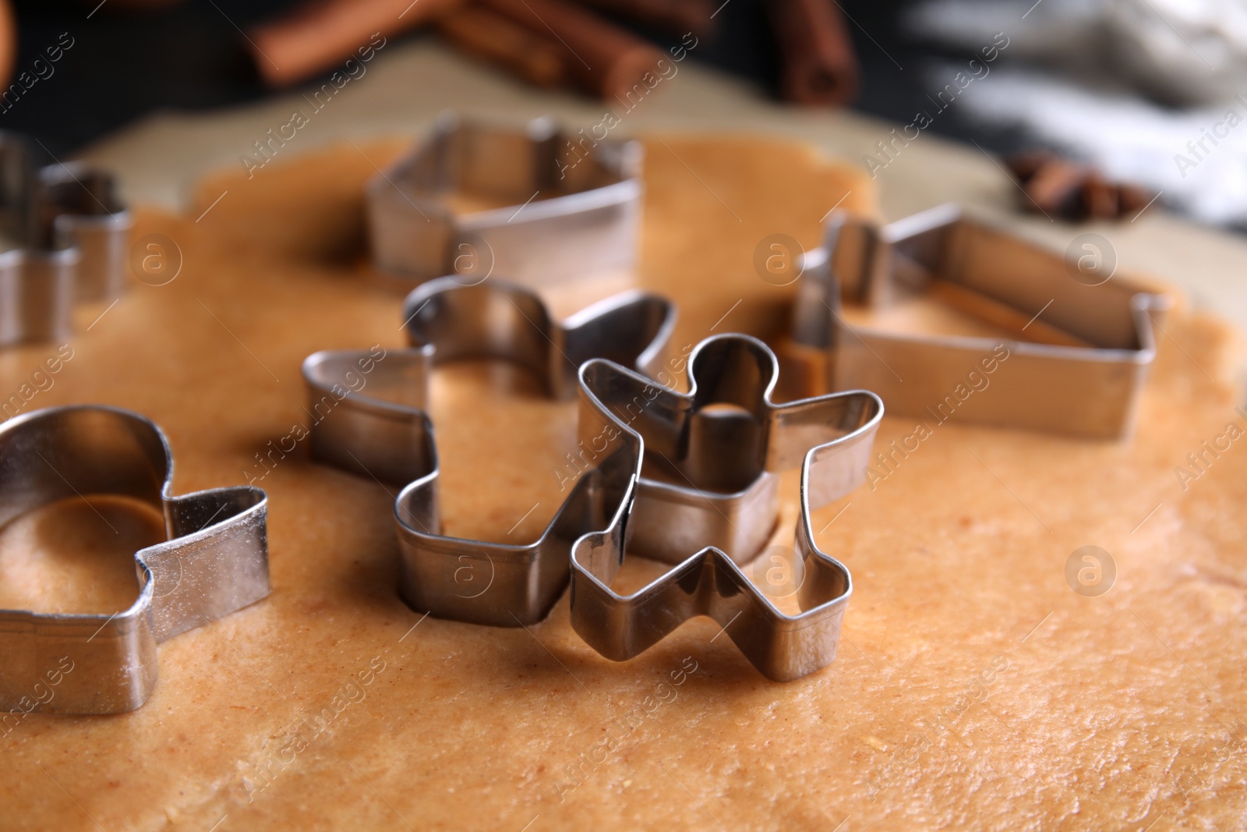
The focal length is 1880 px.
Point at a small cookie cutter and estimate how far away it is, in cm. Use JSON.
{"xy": [411, 443], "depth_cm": 22.8}
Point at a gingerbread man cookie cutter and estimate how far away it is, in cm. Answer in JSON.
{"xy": [718, 504], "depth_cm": 21.6}
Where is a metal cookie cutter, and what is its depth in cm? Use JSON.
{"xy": [994, 295], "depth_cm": 27.5}
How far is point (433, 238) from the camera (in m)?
0.268
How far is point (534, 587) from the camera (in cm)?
21.0
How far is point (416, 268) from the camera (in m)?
0.273
